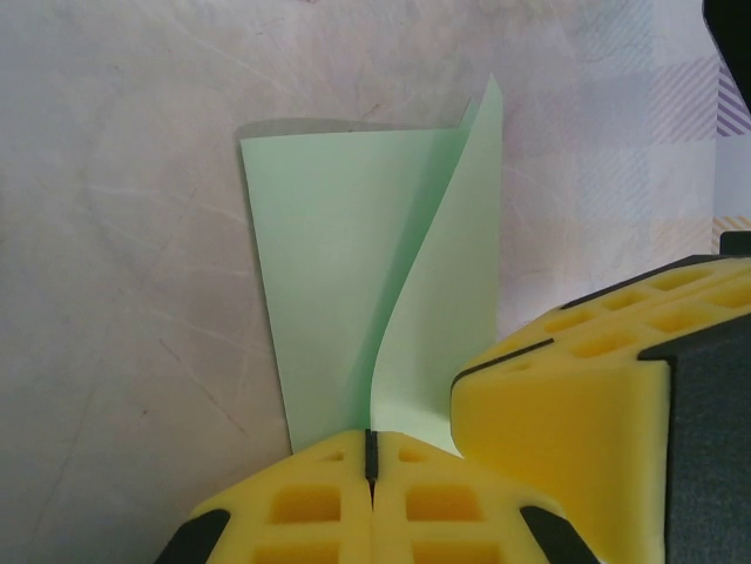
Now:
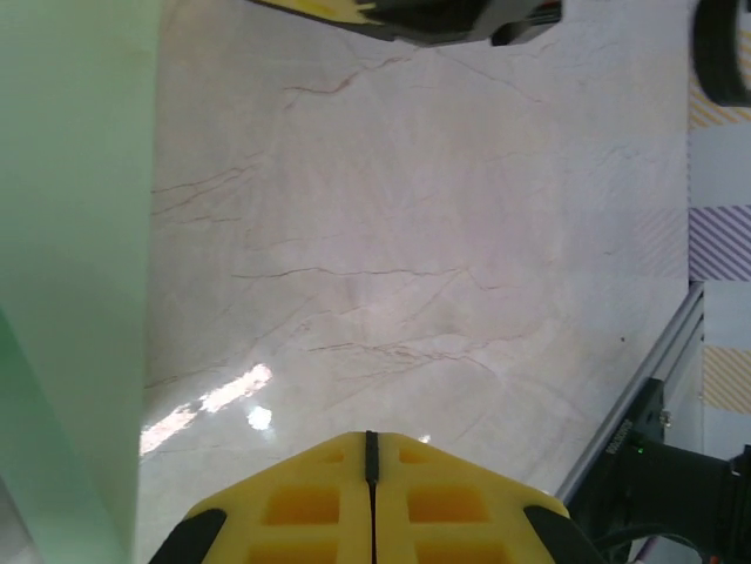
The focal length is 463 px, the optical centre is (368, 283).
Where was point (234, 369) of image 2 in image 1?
out of view
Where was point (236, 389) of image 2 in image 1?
out of view
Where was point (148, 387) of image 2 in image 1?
out of view
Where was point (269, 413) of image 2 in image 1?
out of view
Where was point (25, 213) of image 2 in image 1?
out of view
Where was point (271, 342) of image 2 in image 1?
out of view
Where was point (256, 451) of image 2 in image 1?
out of view
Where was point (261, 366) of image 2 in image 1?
out of view
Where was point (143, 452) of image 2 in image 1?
out of view
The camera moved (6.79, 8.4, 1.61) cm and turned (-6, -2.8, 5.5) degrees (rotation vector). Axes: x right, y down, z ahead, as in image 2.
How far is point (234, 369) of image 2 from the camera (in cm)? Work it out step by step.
Same point in image 1: out of view, so can't triangulate
Estimated depth: about 12.0 cm
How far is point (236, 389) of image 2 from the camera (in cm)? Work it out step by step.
Same point in image 1: out of view, so can't triangulate
Estimated depth: about 12.1 cm
